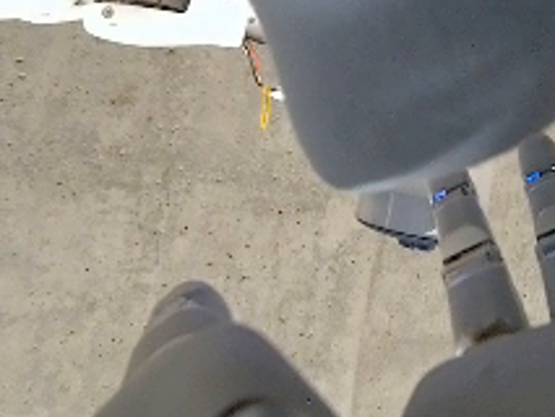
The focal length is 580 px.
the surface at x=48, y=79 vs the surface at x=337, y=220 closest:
The surface at x=48, y=79.
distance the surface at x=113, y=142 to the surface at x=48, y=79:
0.104 meters.
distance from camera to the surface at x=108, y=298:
0.906 meters.
